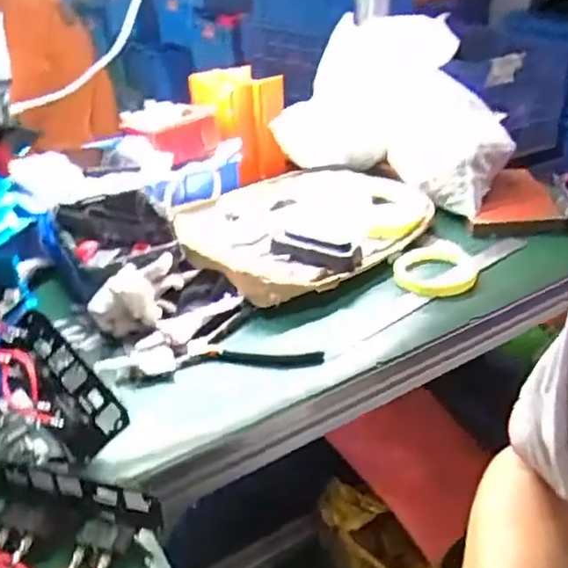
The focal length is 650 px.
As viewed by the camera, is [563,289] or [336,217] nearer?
[563,289]

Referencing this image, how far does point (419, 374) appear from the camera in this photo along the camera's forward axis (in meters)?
0.654

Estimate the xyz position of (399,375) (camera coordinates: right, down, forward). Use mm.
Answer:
(114, 90, 635)

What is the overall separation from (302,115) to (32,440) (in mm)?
620

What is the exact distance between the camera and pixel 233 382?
619 millimetres

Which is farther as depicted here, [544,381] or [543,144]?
[543,144]

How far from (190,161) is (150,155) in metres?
0.055

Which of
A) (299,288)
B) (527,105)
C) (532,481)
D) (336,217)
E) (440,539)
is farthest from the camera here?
(527,105)

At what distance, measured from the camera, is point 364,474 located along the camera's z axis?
113.8 centimetres

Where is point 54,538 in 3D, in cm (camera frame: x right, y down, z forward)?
(-15.8, 17.6, 44.9)

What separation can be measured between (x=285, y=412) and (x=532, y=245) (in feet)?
1.293

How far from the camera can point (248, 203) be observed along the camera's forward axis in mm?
878

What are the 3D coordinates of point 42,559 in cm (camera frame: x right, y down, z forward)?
(-16.4, 18.7, 44.1)

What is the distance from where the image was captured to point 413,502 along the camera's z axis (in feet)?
3.736

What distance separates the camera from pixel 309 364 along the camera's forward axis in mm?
625

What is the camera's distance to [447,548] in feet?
3.657

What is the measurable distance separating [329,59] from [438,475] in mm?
724

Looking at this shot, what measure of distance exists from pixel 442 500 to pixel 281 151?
66.6 centimetres

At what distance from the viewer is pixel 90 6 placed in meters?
1.356

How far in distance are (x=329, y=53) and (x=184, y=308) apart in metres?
0.477

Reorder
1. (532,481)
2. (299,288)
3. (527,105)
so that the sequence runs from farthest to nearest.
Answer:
(527,105)
(299,288)
(532,481)

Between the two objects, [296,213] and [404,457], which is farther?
[404,457]

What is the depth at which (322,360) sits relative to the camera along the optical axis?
2.059ft
